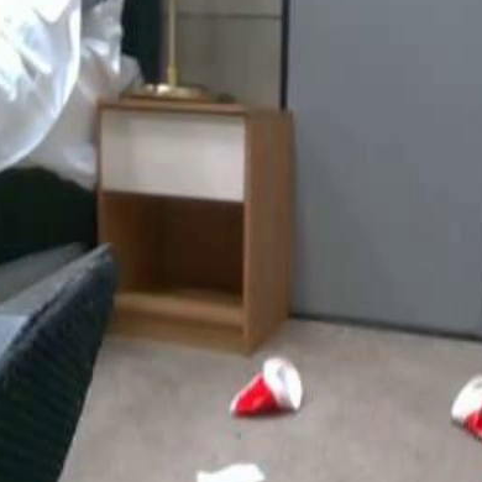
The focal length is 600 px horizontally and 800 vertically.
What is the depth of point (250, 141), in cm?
137.7
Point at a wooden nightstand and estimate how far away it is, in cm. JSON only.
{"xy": [195, 176], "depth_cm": 140.5}
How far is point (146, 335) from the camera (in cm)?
153.6
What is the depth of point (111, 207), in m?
1.502
